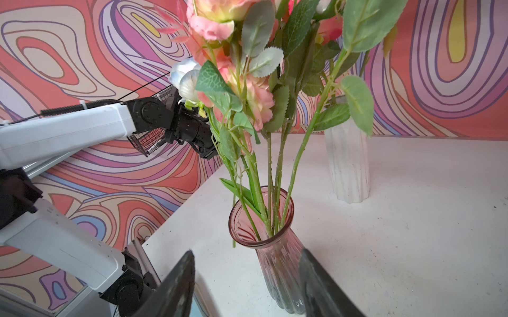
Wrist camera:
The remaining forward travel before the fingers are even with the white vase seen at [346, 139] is 27cm.
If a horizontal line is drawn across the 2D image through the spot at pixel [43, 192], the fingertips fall below it.
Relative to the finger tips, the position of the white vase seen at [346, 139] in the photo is higher.
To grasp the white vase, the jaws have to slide right.
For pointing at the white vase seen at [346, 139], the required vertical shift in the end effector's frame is down.
